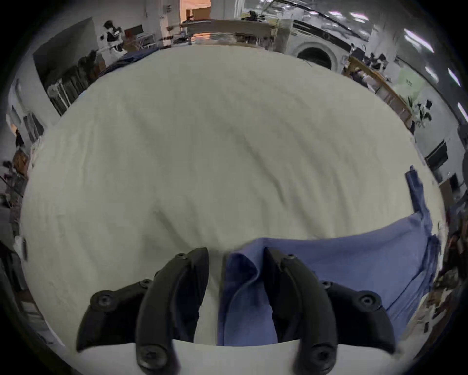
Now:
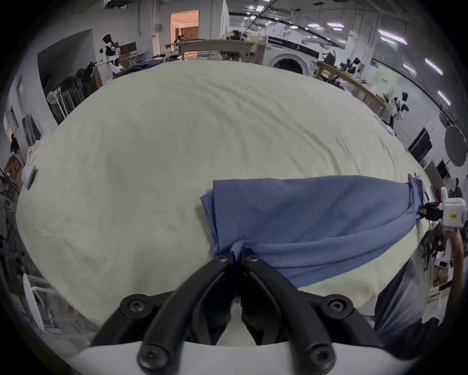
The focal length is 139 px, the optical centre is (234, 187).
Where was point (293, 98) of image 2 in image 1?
[354, 151]
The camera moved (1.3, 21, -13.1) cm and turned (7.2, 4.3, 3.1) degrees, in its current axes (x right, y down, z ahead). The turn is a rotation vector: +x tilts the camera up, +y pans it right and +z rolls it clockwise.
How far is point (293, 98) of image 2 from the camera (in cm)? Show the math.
Match in image 1: (354, 151)
Lens distortion: too large to triangulate
Estimated depth ≈ 32.2 cm
